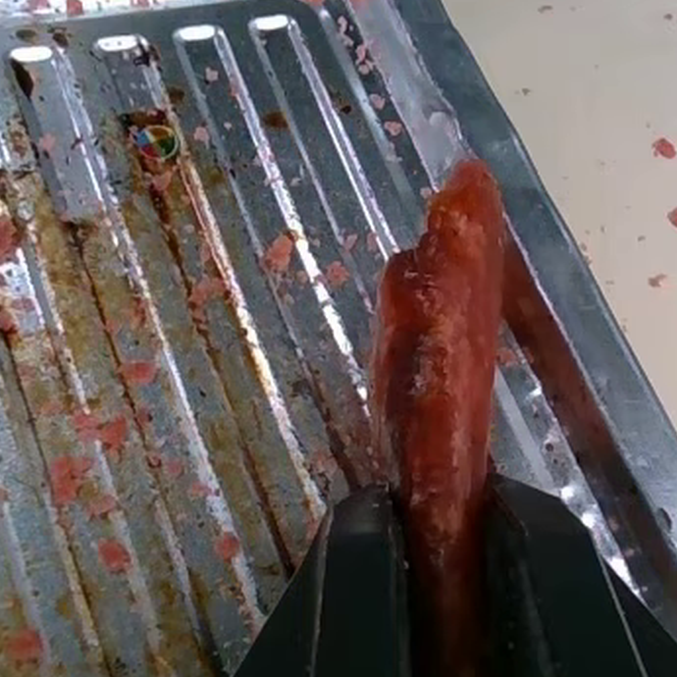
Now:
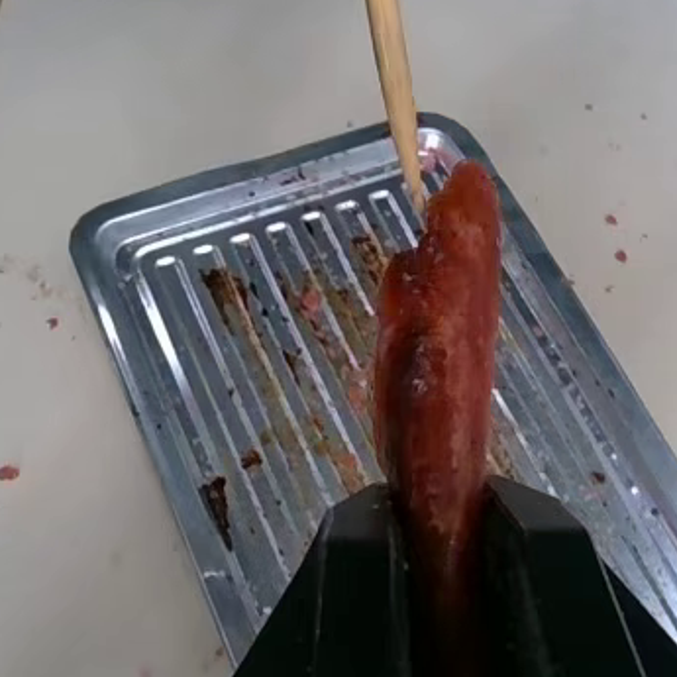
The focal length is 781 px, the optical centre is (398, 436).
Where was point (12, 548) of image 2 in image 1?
out of view
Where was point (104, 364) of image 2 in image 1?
out of view
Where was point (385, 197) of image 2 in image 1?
[225, 47]
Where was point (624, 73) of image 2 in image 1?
out of view
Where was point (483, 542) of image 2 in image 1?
on the gripper
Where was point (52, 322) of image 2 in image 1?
out of view
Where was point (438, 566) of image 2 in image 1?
on the gripper
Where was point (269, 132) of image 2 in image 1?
out of view
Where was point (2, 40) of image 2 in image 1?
out of view
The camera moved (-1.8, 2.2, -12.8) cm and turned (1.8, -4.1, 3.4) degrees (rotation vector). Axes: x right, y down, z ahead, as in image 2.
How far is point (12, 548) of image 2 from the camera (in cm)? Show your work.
Match in image 1: out of view, so can't triangulate
Depth ≈ 20.4 cm
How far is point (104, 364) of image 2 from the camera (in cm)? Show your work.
Match in image 1: out of view, so can't triangulate
Depth ≈ 22.7 cm
